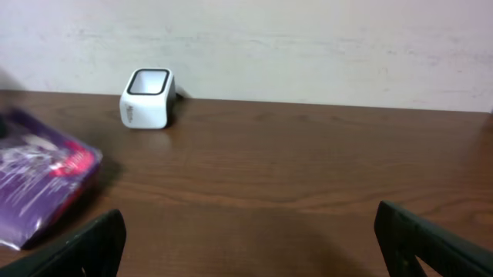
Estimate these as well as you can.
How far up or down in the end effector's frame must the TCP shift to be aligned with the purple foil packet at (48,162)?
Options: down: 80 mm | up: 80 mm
down: 80 mm
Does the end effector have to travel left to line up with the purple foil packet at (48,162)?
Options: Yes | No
Yes
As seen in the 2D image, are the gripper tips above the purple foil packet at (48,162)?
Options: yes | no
no
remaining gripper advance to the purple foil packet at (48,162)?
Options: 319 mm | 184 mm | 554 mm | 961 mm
184 mm
